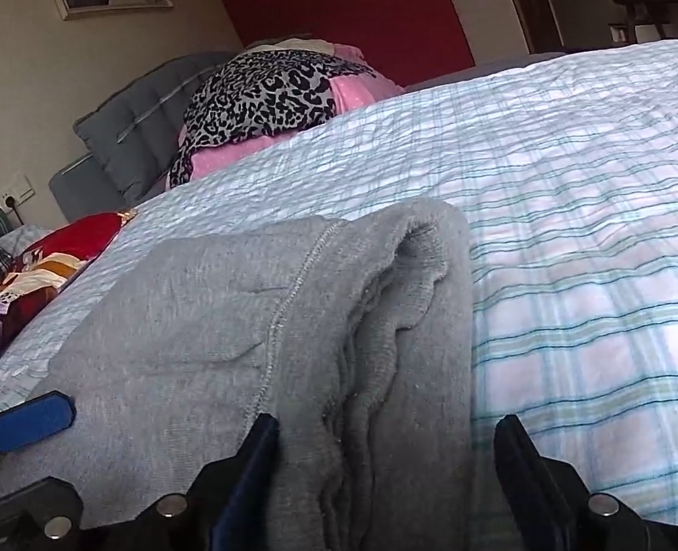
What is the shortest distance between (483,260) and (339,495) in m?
0.172

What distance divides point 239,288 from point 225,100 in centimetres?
127.5

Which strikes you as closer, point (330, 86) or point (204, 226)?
point (204, 226)

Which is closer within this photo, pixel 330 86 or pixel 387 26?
pixel 330 86

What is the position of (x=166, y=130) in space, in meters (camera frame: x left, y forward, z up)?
(0.808, 1.746, 0.681)

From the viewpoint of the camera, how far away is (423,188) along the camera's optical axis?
38.1cm

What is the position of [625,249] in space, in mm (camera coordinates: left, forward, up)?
(-142, 174, 17)

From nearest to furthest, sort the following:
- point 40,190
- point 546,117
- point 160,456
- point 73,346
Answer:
point 160,456 < point 73,346 < point 546,117 < point 40,190

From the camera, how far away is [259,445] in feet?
0.320

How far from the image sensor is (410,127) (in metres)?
0.608

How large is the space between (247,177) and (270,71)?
655mm

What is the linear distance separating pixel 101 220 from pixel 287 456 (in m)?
0.972

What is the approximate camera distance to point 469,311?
156mm

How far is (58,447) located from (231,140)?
1169mm

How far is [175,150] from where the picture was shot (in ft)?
5.889

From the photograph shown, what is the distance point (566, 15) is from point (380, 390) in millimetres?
5526

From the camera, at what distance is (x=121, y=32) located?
1.871m

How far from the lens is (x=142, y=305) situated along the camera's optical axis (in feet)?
0.692

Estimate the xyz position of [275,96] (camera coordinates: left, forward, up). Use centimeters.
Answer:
(19.3, 113.9, 52.5)

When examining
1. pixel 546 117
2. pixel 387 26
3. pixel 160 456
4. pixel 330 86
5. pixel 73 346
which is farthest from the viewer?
pixel 387 26

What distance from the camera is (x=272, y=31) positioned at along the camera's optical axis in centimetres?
329.4

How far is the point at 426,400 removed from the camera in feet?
0.413

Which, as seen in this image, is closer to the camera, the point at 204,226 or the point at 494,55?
the point at 204,226
